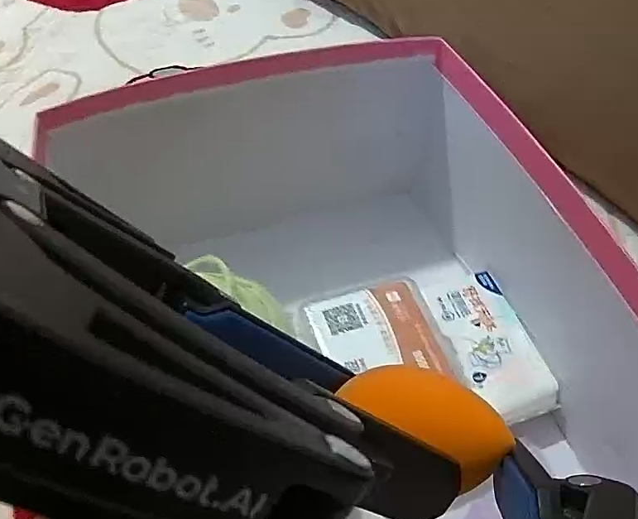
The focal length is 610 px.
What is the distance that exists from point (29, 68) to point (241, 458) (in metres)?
0.49

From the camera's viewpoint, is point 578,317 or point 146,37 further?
point 146,37

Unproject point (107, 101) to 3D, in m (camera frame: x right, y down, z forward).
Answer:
(-0.095, -0.071, 0.261)

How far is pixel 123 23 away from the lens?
1.631 ft

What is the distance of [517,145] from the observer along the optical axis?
248 millimetres

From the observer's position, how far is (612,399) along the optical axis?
217 mm

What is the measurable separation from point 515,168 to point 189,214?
16.2cm

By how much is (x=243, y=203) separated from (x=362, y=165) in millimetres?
65

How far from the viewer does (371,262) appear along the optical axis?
32.9 centimetres

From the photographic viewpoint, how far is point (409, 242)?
0.33 meters

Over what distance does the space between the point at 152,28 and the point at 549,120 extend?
0.34 meters

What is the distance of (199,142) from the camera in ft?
0.95

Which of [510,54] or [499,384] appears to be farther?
[510,54]

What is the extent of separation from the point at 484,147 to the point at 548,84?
0.10 metres

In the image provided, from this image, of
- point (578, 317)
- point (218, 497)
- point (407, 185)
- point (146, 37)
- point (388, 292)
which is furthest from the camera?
point (146, 37)

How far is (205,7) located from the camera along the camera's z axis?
518mm

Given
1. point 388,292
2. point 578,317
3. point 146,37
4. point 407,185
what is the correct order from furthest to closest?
1. point 146,37
2. point 407,185
3. point 388,292
4. point 578,317

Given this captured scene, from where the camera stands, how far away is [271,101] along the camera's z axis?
287 mm

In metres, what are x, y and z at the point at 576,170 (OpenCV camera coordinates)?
(0.153, -0.056, 0.351)

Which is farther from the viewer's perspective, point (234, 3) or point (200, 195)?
point (234, 3)

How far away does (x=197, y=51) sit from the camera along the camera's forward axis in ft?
1.54

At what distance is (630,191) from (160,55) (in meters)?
0.36

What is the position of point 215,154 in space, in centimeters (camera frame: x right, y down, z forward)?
(-5.1, -5.1, 29.7)
